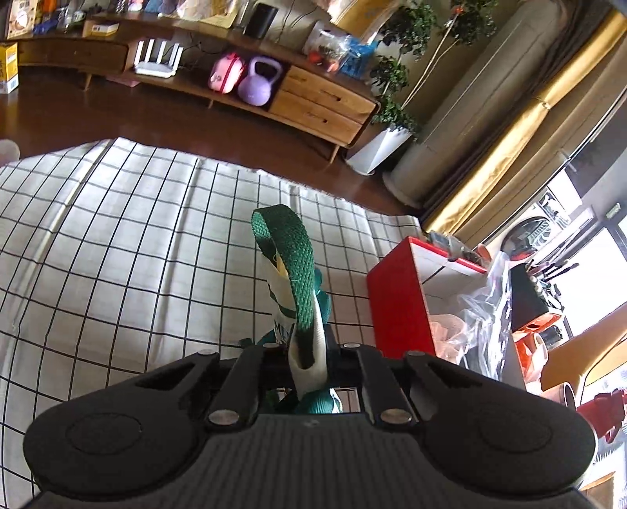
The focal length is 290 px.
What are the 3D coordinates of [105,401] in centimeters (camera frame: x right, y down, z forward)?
(-5.4, 3.7, 5.6)

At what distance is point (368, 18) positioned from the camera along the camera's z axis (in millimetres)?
1110

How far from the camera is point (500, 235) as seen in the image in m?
1.66

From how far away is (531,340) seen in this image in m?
0.48

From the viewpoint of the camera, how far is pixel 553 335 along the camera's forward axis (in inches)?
73.45

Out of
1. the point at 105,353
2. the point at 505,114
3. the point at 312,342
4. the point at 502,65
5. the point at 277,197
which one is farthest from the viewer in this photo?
the point at 505,114

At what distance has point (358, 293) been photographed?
1.389 ft

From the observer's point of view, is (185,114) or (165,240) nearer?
(165,240)

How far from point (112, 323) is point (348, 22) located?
5.344 feet

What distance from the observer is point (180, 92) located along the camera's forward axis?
1.37 m

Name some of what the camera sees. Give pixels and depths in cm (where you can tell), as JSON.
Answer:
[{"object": "green webbing strap", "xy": [290, 266]}, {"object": "black grid", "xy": [129, 250], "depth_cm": 29.2}]

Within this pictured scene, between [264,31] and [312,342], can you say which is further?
[264,31]

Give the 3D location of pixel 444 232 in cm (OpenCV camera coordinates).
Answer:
(80.5, -16.9, 164.1)

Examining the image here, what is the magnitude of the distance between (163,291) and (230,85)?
133.1cm

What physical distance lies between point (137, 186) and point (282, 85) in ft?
3.83

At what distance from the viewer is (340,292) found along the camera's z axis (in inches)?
16.12

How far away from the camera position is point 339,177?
5.265 ft

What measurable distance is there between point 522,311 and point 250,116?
1.62 m
